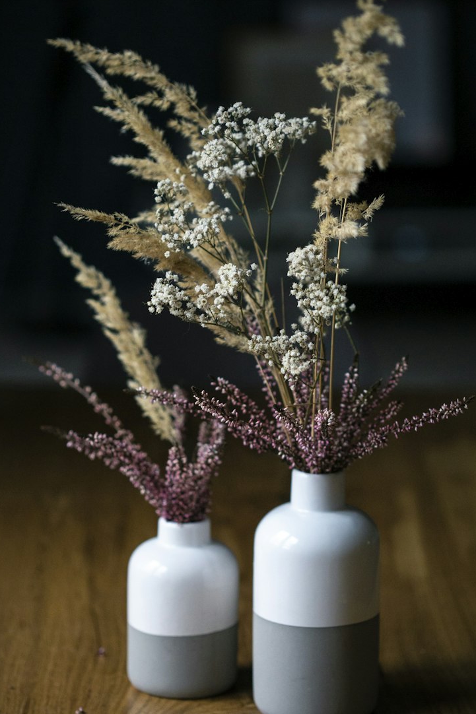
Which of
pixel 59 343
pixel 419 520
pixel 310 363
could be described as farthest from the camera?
pixel 59 343

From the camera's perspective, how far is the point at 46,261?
5.91 m

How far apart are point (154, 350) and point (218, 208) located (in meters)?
1.44

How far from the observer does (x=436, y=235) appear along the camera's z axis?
5.39 meters

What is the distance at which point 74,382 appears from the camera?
3.44ft

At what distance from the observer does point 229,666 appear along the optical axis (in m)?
1.03

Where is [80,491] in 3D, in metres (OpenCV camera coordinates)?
(-0.23, 0.20, 1.60)

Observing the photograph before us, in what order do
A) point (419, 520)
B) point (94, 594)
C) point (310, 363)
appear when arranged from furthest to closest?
point (419, 520), point (94, 594), point (310, 363)

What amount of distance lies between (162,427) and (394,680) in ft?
1.12

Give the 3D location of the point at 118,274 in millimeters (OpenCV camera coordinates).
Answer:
(-653, -454, 5924)

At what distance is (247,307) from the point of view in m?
0.98

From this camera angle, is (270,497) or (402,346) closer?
(270,497)

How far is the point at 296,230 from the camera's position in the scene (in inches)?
205

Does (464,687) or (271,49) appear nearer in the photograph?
(464,687)

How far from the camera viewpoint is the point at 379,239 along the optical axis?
5.29 metres

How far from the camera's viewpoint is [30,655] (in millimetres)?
1125

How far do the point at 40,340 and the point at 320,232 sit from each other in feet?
14.4

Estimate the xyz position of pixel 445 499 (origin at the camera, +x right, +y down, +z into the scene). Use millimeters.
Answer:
(306, 210, 1589)

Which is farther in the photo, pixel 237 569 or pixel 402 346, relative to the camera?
pixel 402 346

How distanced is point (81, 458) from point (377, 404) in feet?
2.90

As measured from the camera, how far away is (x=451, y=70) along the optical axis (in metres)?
5.75

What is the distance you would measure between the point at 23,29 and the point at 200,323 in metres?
5.26

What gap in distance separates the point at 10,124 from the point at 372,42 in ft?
6.47
